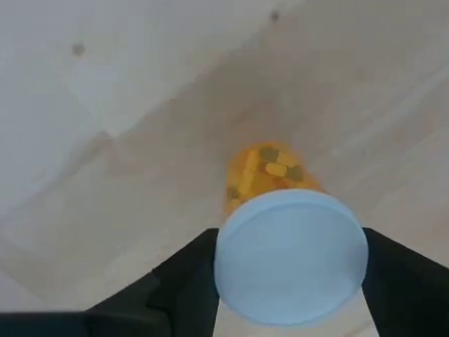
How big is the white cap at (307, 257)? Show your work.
Actual size ≈ 4.3 cm
Opposite edges: (215, 257), (367, 257)
Size in pixels = 367 − 215 = 152 px
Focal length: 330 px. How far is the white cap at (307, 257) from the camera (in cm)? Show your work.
Depth = focal length × actual size ÷ size in pixels = 330 × 4.3 ÷ 152 = 9.3 cm
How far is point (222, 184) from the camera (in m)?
0.170
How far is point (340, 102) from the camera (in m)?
0.165
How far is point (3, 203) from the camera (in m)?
0.155
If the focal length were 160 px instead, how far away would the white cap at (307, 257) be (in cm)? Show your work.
Depth = focal length × actual size ÷ size in pixels = 160 × 4.3 ÷ 152 = 4.5 cm
